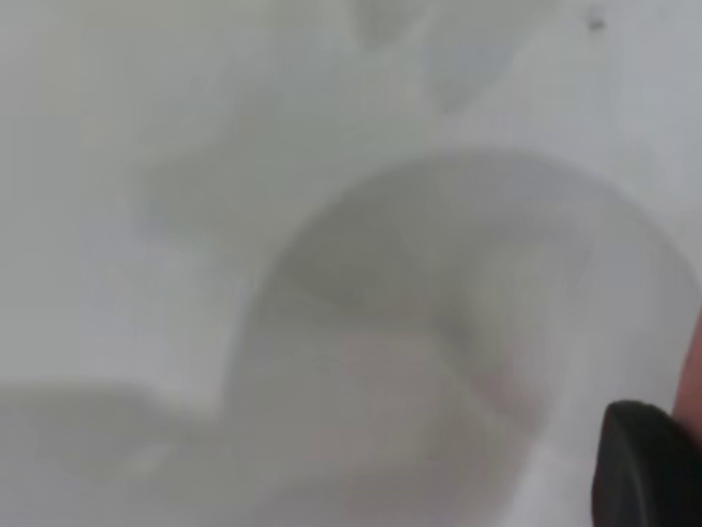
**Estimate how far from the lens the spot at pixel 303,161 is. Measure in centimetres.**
Somewhere near 28.9 centimetres.

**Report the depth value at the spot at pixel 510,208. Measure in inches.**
Estimated at 12.5 inches.

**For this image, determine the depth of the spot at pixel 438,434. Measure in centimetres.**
29.0 centimetres from the camera.

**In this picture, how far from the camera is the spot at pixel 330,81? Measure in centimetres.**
Around 29.8 centimetres.

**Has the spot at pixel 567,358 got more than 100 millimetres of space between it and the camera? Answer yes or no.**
yes

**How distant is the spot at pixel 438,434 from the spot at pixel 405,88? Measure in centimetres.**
About 12.7 centimetres apart.

